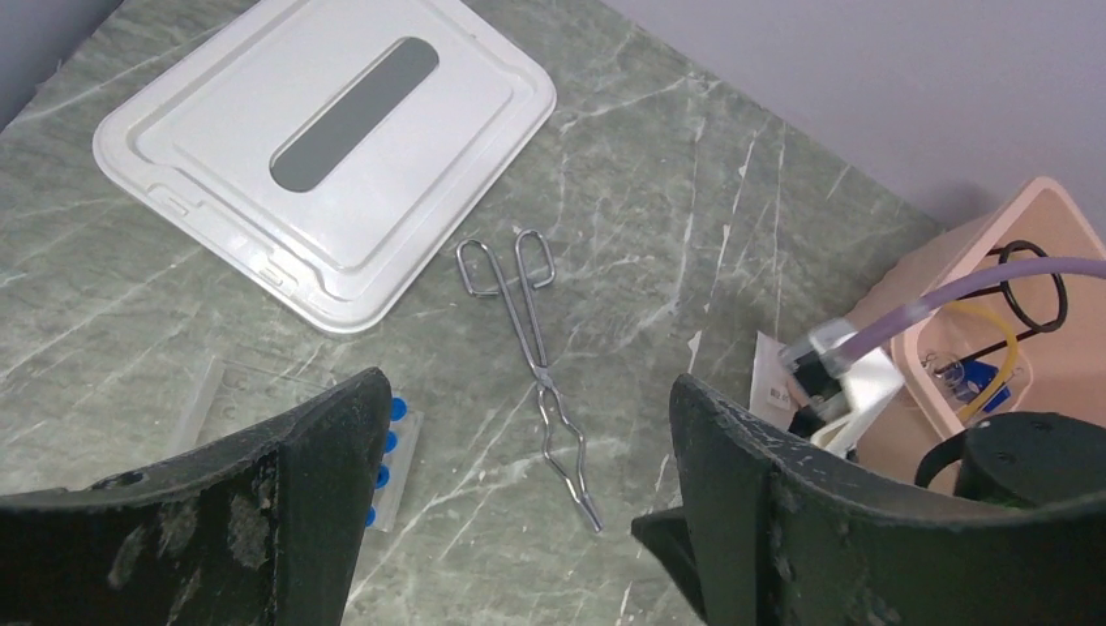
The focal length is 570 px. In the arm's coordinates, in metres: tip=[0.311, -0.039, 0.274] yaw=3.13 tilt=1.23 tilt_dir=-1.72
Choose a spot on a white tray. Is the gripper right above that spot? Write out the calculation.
White tray: pixel (316, 144)
Where the gripper would land: (396, 450)
Offset right in the image ≈ -0.079 m
Offset up in the image ≈ 0.210 m
Image right, in the arm's axes = (cos(yaw), sin(yaw)) = (cos(3.13), sin(3.13)) = (-1.000, 0.012)
Image up, in the arm's axes = (-sin(yaw), cos(yaw)) = (-0.012, -1.000)
Move = offset right × image right + offset up × image up = -0.079 × (-1.000, 0.012) + 0.210 × (-0.012, -1.000) = (0.076, -0.211) m
Target = tip + move = (0.311, -0.039) + (0.076, -0.211) = (0.387, -0.250) m
Length of the move = √(0.076² + (-0.211)²) = 0.224 m
Lined up (within 0.02 m)? 0.224 ≥ 0.02, so no
